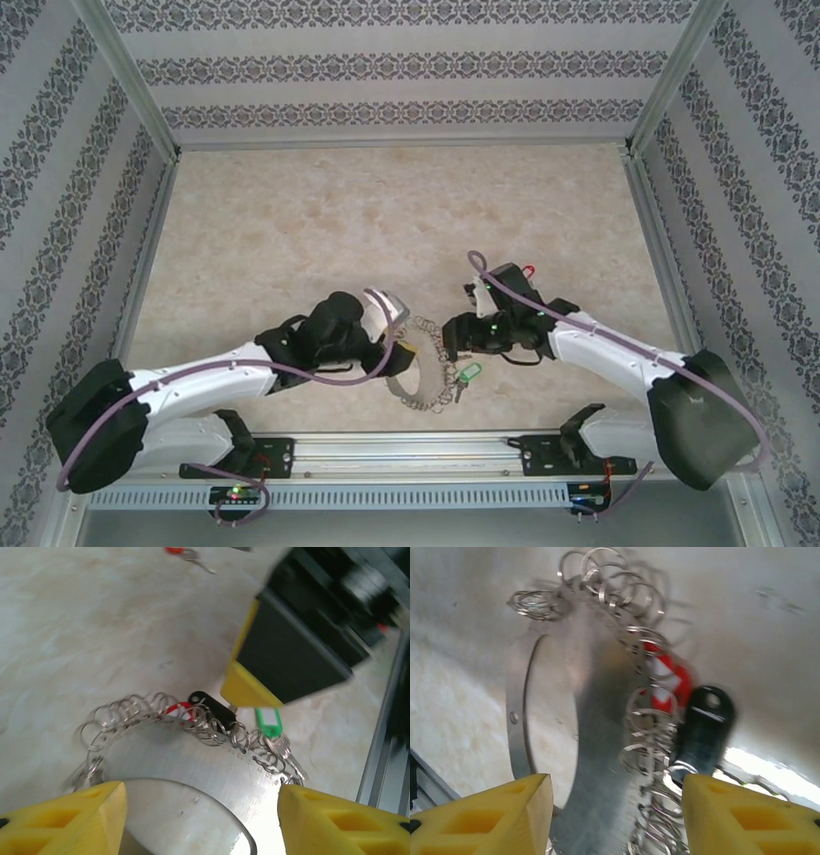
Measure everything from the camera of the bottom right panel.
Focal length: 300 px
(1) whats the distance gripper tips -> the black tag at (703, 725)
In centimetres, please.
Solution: about 5.2 centimetres
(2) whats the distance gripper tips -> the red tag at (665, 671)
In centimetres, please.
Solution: about 6.0 centimetres
